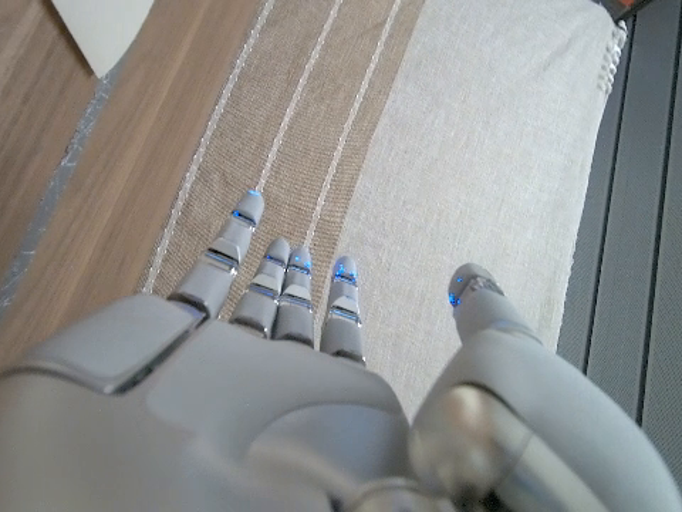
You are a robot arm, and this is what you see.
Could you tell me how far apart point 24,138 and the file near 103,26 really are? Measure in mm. Somewhere around 87 millimeters.
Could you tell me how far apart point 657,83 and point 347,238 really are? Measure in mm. Somewhere around 873 millimeters.
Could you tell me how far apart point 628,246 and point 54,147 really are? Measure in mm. Somewhere around 1038 millimeters.
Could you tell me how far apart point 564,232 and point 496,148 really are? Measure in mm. Somewhere around 245 millimeters.
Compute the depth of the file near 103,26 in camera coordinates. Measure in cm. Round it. The depth is 21 centimeters.
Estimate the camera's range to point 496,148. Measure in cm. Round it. 73 centimeters or so.
